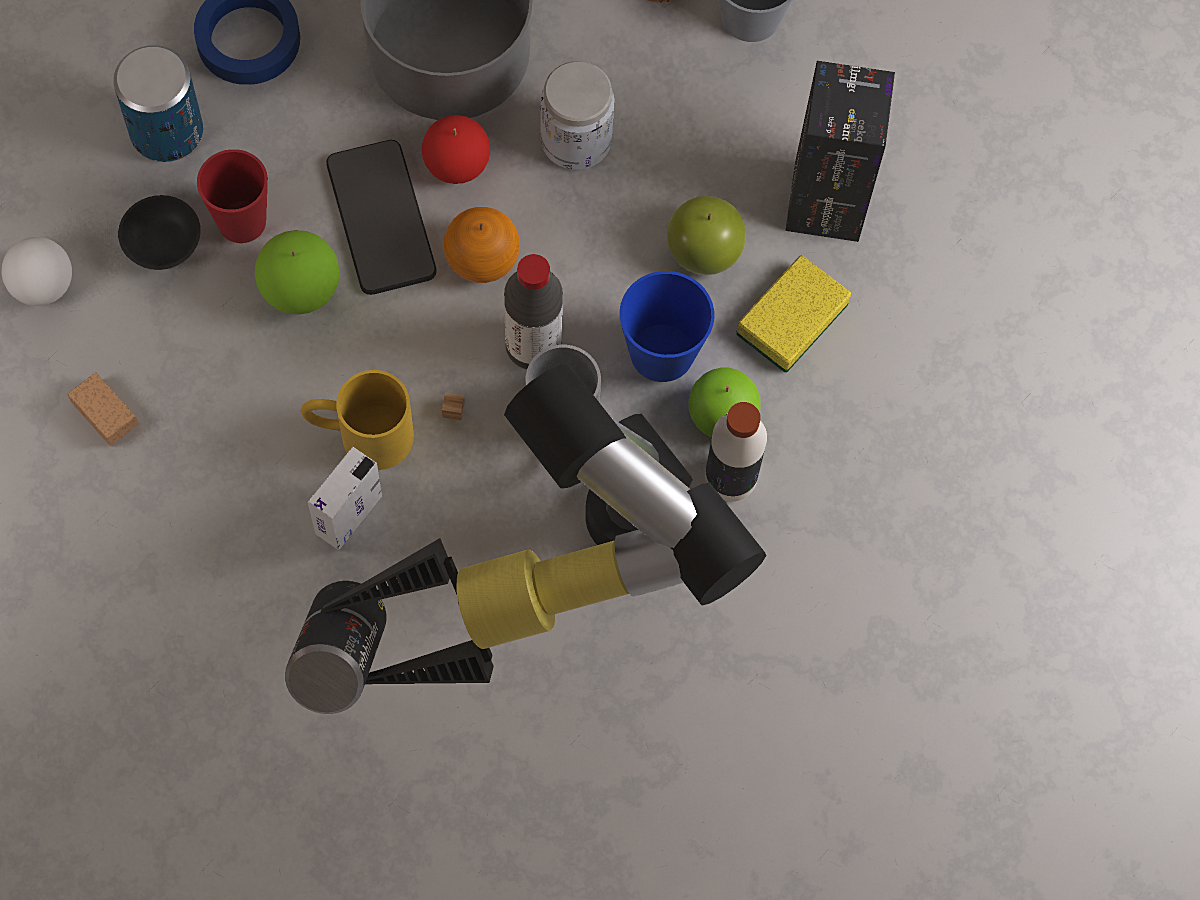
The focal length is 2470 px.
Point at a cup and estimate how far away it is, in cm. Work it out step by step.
Pixel: (665, 323)
Opposite edges: (635, 368), (688, 277)
Size in the image = √((688 − 635)² + (368 − 277)²) = 105 px
Actual size ≈ 10.0 cm
Depth = focal length × actual size ÷ size in the image = 2470 × 10.0 ÷ 105 = 235.2 cm
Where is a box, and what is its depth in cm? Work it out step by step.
Pixel: (840, 150)
Opposite edges: (799, 145), (881, 157)
Size in the image = √((881 − 799)² + (157 − 145)²) = 83 px
Actual size ≈ 7.7 cm
Depth = focal length × actual size ÷ size in the image = 2470 × 7.7 ÷ 83 = 229.1 cm
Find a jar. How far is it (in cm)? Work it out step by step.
Pixel: (577, 115)
Opposite edges: (541, 114), (612, 116)
Size in the image = √((612 − 541)² + (116 − 114)²) = 71 px
Actual size ≈ 6.9 cm
Depth = focal length × actual size ÷ size in the image = 2470 × 6.9 ÷ 71 = 240.0 cm
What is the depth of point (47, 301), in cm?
238.5
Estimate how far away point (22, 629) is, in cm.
229.9
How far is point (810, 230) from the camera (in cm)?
245.9
